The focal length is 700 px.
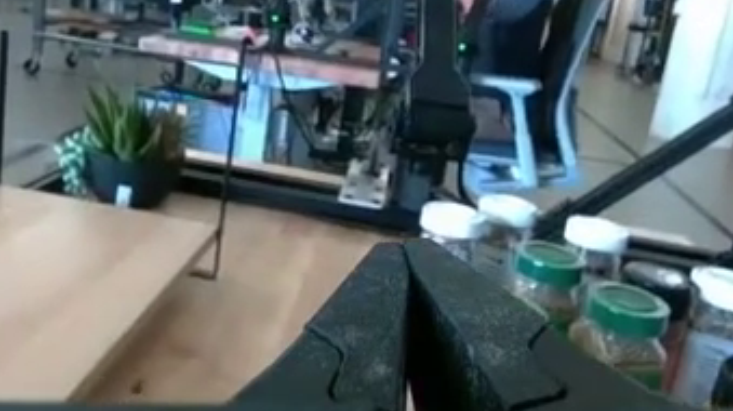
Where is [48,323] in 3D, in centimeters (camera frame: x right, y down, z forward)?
(-18.2, 6.7, 39.9)

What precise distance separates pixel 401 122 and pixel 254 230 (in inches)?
7.56

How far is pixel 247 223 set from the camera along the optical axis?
28.78 inches

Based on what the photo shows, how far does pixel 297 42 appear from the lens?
2567mm

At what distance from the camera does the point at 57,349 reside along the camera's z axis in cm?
37.8

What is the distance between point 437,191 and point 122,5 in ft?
12.87

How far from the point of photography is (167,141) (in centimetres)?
70.6

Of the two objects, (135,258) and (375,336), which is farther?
(135,258)

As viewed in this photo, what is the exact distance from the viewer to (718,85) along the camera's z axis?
393.4 centimetres

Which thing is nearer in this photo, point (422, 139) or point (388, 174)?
point (422, 139)

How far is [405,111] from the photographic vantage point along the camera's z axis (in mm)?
729

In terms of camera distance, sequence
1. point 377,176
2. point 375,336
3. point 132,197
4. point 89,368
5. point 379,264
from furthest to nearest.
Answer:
point 377,176
point 132,197
point 89,368
point 379,264
point 375,336

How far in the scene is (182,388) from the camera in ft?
1.46

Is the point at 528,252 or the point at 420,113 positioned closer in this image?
the point at 528,252

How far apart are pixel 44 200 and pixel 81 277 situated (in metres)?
0.15

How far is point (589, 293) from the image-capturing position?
0.42 metres

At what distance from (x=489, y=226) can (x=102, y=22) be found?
4133 mm

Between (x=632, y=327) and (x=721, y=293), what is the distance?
0.09 m

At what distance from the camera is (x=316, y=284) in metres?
0.62

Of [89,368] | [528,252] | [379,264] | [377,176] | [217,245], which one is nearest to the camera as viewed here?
[379,264]

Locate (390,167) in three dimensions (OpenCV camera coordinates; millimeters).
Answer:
(29, -49, 895)

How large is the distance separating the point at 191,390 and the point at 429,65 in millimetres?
430

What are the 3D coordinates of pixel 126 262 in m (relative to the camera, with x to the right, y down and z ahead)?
(-0.169, 0.040, 0.492)
